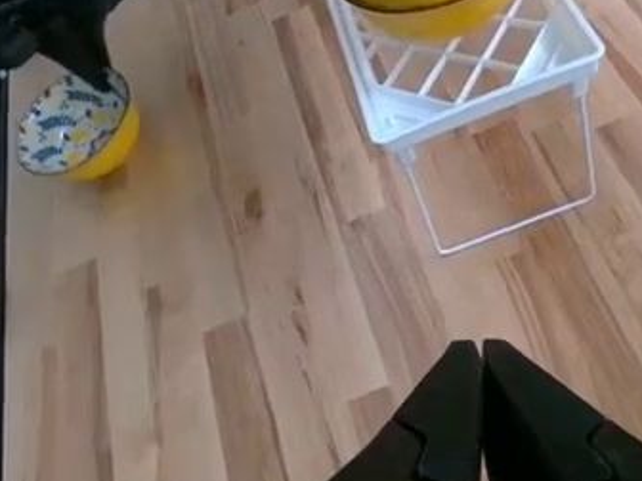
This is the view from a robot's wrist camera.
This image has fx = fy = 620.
(1) Tell me which of the point at [167, 340] and the point at [352, 401] is more distant from the lens.
Solution: The point at [167, 340]
(2) Need the closer of the point at [553, 180] and the point at [469, 88] to the camera.
Solution: The point at [469, 88]
(3) Depth order question: does the point at [438, 262] come after the point at [29, 203] going away from the camera?
Solution: No
(4) In this picture, how far from the camera is the point at [537, 258]? Round it.
Solution: Approximately 17 inches
